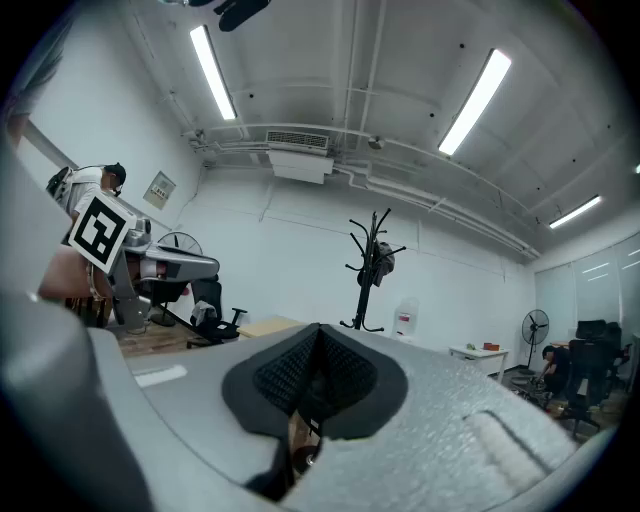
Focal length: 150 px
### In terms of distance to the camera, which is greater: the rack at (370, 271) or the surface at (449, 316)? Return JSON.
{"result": "surface at (449, 316)"}

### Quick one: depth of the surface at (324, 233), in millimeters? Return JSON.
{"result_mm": 2183}

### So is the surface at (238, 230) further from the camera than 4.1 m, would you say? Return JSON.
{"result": false}

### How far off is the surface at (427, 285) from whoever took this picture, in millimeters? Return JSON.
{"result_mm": 1964}

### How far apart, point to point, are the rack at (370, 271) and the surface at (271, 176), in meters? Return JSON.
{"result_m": 2.519}

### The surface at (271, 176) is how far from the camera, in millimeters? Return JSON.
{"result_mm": 2473}

